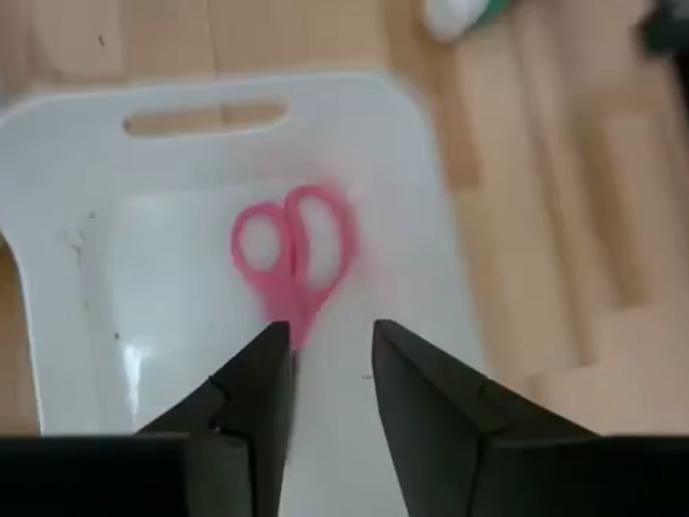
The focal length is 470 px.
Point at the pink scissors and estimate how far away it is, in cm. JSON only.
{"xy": [294, 300], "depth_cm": 20.7}
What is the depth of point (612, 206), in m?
0.255
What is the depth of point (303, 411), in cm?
20.4
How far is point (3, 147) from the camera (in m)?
0.137
